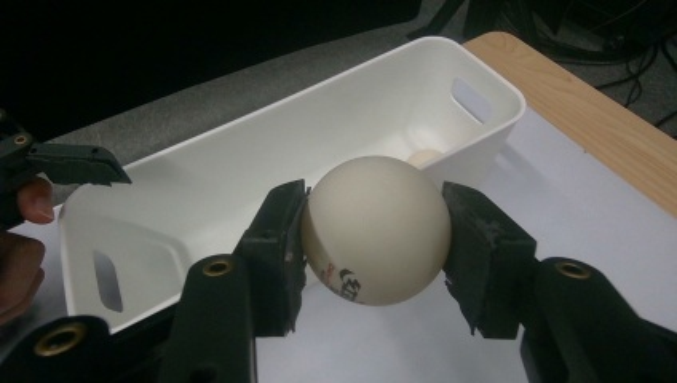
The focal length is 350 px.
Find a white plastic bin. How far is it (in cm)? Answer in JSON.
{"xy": [422, 99], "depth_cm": 29.7}
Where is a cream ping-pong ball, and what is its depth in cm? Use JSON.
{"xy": [384, 252], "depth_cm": 8.1}
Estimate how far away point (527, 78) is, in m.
0.39
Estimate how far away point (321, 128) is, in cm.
26.7
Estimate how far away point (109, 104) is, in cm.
116.0
